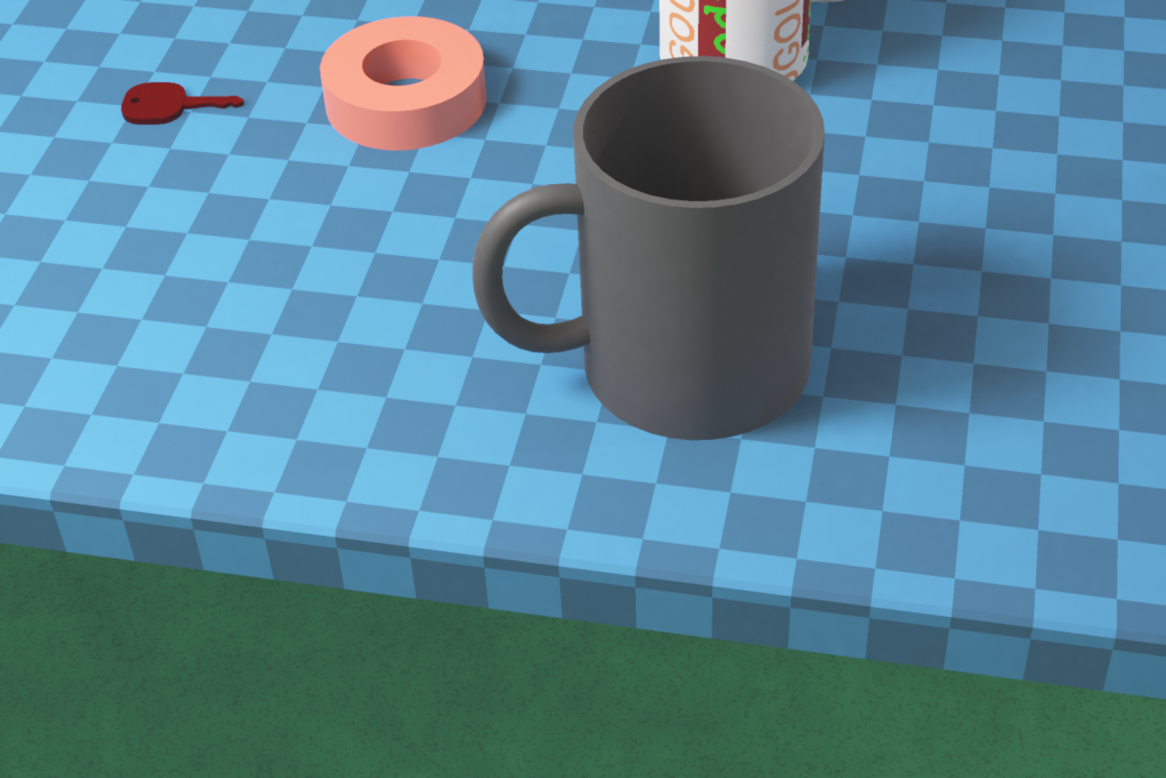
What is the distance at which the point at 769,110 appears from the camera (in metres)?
0.656

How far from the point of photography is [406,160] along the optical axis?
0.785 m

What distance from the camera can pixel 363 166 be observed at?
0.784 m

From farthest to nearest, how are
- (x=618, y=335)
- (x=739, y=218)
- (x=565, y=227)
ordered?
(x=565, y=227)
(x=618, y=335)
(x=739, y=218)

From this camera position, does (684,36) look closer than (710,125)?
No

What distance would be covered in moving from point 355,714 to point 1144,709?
1.742 feet

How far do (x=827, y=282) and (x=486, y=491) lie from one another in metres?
0.156

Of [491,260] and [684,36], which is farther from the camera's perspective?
[684,36]

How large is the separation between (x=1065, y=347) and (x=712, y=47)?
0.619 feet

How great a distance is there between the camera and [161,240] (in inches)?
29.72

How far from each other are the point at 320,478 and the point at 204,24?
281 mm

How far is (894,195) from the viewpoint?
0.759 m

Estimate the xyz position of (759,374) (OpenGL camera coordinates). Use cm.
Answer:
(5.8, 0.5, -65.5)

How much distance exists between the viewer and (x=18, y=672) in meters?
1.393

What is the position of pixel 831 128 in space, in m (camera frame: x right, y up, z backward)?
(0.098, 0.103, -0.790)

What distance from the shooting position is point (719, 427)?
0.666 meters

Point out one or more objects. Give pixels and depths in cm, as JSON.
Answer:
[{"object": "key", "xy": [167, 103], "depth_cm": 81.3}, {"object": "mug", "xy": [682, 271], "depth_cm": 61.8}]

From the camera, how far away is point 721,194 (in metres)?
0.691
